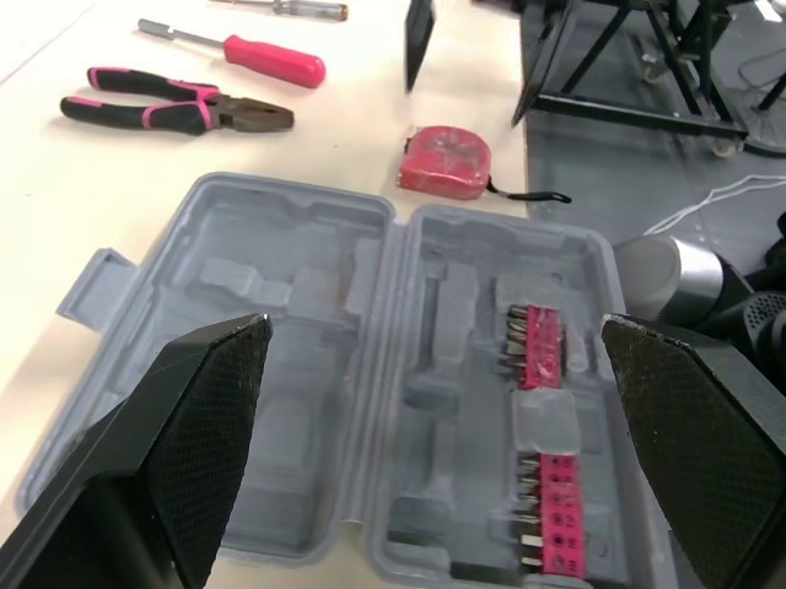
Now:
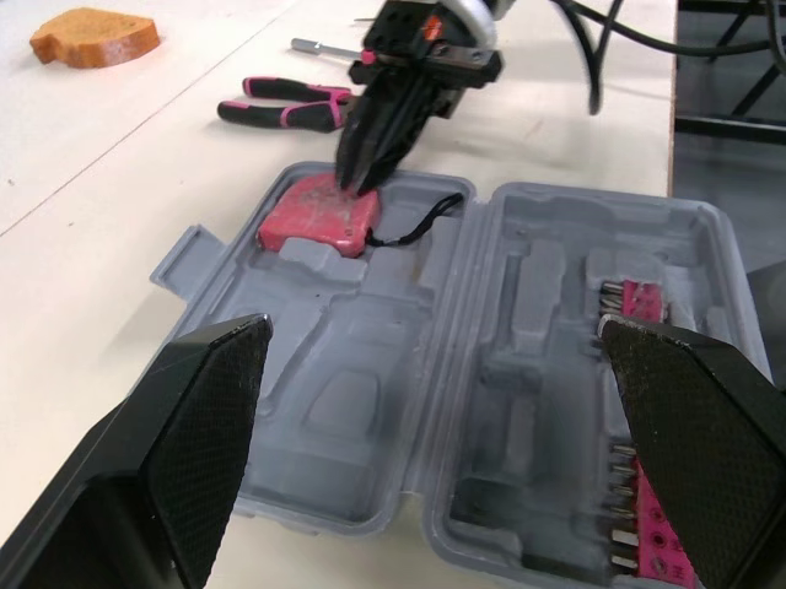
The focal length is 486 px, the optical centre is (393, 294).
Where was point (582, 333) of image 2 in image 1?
[493, 353]
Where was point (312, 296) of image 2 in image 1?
hidden
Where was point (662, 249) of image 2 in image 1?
[557, 271]
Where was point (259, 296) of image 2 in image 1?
[181, 322]
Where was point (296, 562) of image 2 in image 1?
out of view
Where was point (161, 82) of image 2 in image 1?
out of view
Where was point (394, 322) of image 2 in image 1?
[322, 347]
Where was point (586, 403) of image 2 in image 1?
[497, 420]
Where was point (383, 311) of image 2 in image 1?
[311, 335]
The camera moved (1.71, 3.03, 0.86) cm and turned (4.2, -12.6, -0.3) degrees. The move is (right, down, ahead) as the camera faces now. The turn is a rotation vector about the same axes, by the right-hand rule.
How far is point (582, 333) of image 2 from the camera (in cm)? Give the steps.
Match in image 1: (493, 353)
Lens distortion: small
With the camera's turn undone = (493, 353) rotated by (-4.2, 12.6, 0.3) degrees = (613, 396)
Shift in y = 396 - 333 = 63 px
Pixels from centre = 396 - 294 = 102 px
Depth = (focal length * move down - pixels from centre * move ahead) / shift = (486 * 3.03 - 102 * 0.86) / 63 = (1472.58 - 87.72) / 63 = 1384.86 / 63 = 22.0 cm
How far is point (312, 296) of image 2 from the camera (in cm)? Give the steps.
Match in image 1: hidden, so can't triangulate
Estimated depth: about 24.2 cm
